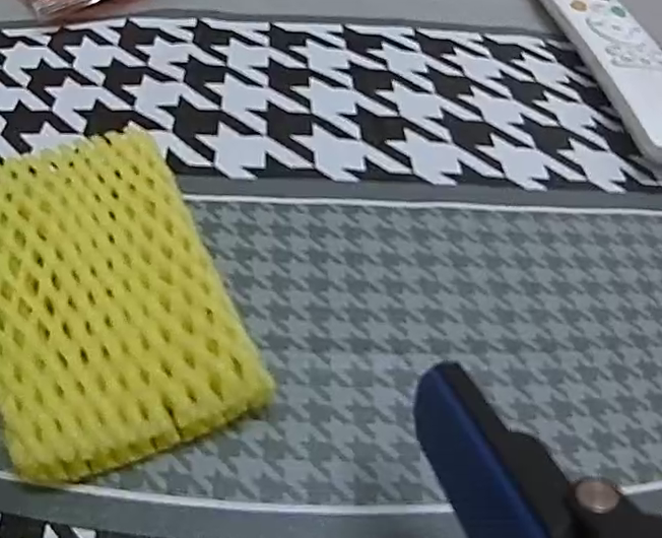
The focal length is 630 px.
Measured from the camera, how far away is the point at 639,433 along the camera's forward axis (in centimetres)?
16.0

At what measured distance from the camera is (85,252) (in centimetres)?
16.7

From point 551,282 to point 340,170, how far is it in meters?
0.08

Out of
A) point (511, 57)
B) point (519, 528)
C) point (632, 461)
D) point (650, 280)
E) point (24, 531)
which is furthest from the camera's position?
point (511, 57)

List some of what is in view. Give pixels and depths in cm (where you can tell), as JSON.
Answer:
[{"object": "white remote", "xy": [619, 56], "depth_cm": 25.6}, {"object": "yellow foam net", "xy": [101, 299]}]

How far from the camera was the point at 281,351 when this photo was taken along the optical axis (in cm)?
16.9

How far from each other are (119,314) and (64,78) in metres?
0.15

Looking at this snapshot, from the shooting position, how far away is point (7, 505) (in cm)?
13.0

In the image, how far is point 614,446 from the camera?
157mm

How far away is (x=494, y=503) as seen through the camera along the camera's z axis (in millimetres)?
88

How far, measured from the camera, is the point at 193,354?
0.496 ft

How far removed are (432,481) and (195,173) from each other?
131 millimetres

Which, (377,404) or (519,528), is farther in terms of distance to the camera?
(377,404)

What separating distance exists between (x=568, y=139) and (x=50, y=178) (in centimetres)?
20.1

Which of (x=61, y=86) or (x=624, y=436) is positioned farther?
(x=61, y=86)

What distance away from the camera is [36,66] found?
0.25 meters

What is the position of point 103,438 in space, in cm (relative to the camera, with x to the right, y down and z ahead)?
(-5.1, 4.0, 13.4)

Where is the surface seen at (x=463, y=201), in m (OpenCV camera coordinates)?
(0.047, -0.022, 0.214)
